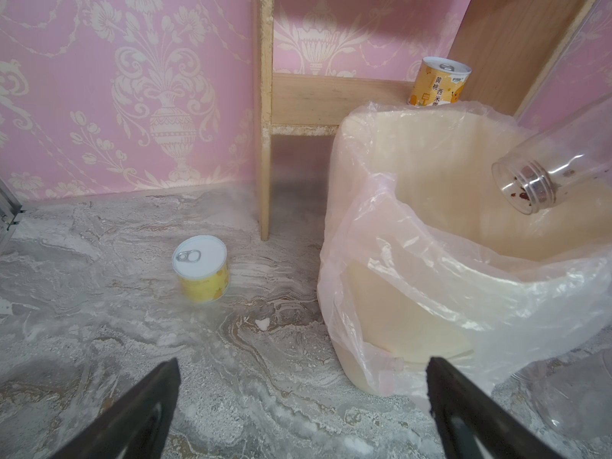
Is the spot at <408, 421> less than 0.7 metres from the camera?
yes

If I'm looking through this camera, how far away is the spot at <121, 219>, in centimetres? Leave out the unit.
47.9

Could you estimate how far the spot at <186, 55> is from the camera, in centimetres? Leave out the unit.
42.6

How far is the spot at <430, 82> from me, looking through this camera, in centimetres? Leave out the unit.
39.6

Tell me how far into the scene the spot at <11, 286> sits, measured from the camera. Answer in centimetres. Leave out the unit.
37.2

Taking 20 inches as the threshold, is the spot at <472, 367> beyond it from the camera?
no

